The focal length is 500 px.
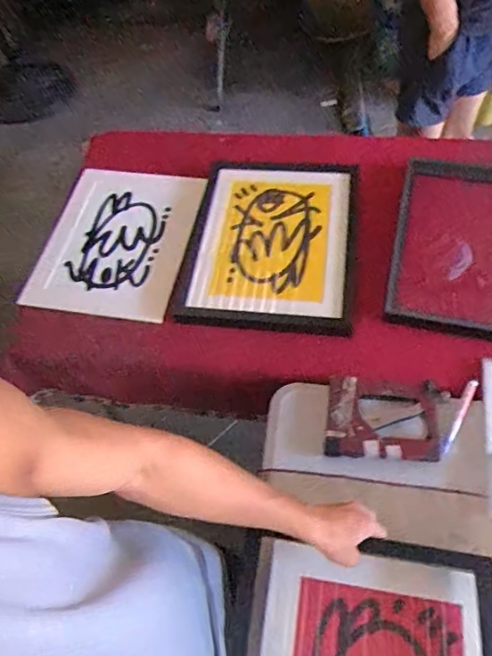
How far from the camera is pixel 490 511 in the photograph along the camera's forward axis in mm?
700

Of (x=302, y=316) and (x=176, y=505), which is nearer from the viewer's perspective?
(x=176, y=505)

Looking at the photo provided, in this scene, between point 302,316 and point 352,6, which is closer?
point 302,316

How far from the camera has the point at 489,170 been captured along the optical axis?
101.9 cm

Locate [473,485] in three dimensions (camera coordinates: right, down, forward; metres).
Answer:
(0.326, 0.225, 0.718)

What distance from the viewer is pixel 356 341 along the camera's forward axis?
2.756ft

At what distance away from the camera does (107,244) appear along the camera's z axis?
1008 mm

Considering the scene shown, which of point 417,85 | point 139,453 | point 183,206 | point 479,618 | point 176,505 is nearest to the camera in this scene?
point 139,453

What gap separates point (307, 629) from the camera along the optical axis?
633mm

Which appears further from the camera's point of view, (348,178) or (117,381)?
(348,178)

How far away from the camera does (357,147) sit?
3.669 feet

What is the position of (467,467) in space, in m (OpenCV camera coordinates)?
(0.322, 0.203, 0.729)

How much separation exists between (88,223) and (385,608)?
2.843ft

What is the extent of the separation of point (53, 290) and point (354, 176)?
65.0cm

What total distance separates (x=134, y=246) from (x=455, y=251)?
0.72 meters

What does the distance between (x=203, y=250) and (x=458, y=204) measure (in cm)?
57.3

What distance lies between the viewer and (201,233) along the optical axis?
3.142ft

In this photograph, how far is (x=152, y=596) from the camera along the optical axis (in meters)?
0.41

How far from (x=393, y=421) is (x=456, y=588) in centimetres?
23.2

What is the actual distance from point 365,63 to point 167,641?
2.61 m

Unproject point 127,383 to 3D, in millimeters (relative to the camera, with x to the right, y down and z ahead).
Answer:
(-217, 103, 922)

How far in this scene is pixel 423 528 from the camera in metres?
0.70

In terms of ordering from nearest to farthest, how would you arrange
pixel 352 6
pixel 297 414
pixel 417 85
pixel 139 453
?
pixel 139 453 → pixel 297 414 → pixel 417 85 → pixel 352 6
